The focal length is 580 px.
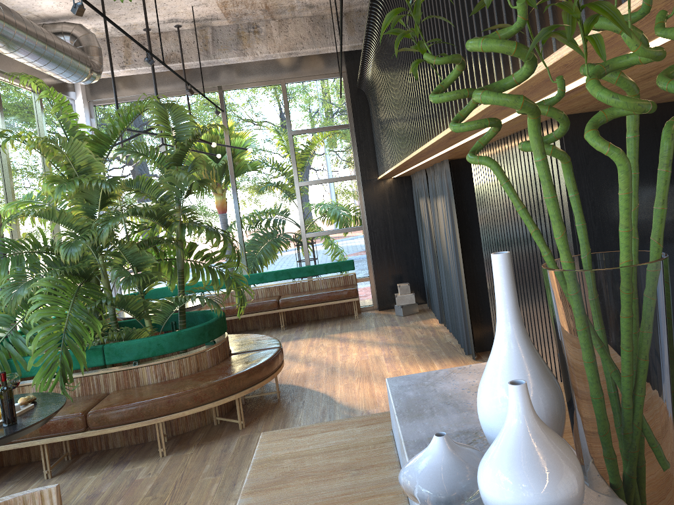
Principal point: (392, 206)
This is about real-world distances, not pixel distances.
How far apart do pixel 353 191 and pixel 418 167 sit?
273 cm

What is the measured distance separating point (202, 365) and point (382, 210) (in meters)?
4.50

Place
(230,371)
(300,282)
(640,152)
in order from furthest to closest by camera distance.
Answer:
1. (300,282)
2. (230,371)
3. (640,152)

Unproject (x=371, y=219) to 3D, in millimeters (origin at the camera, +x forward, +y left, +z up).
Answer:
(9070, 329, -210)

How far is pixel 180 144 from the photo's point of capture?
5474mm

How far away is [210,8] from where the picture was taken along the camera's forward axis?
7.50 meters

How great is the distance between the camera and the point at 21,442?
13.9 ft

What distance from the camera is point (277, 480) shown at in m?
1.47

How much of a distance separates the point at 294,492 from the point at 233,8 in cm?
725

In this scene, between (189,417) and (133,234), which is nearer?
(189,417)

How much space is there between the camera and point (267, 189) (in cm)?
916

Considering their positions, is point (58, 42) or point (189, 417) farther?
point (58, 42)

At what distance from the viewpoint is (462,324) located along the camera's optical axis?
6026mm

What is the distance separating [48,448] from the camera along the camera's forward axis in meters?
4.71

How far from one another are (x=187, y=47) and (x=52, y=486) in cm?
760

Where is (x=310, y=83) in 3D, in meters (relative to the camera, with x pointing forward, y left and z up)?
(9.21, 1.30, 1.92)

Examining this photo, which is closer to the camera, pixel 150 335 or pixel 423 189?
pixel 150 335

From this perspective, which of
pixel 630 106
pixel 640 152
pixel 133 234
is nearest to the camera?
pixel 630 106

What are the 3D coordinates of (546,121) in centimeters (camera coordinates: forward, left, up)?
(319, -84, 46)

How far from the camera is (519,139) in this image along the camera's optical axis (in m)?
3.67

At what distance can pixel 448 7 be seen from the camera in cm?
294

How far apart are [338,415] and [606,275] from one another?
430cm

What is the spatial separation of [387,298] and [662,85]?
8404mm
